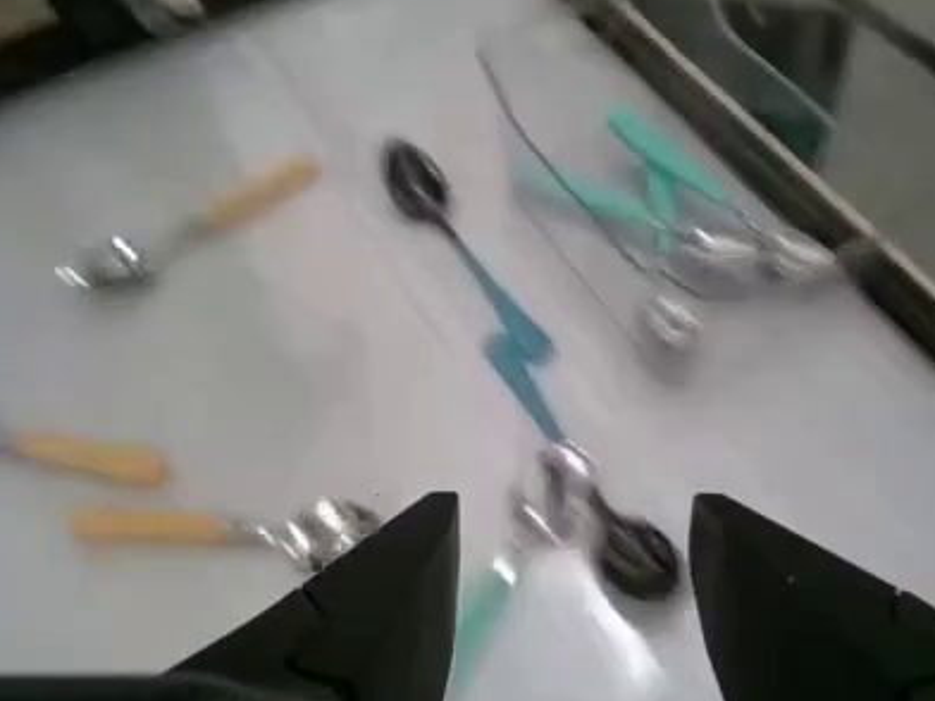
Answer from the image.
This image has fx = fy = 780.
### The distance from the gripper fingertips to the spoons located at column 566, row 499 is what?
About 32.9 centimeters from the spoons located at column 566, row 499.

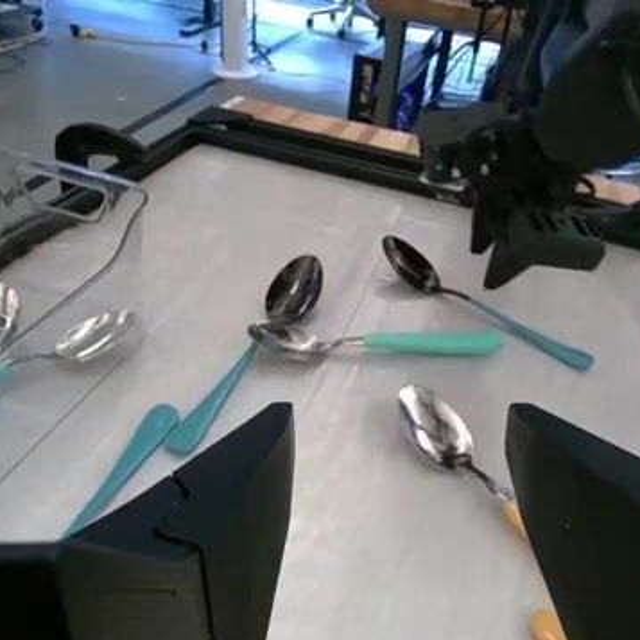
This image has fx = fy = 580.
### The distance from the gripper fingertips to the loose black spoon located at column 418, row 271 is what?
About 39.6 centimeters from the loose black spoon located at column 418, row 271.

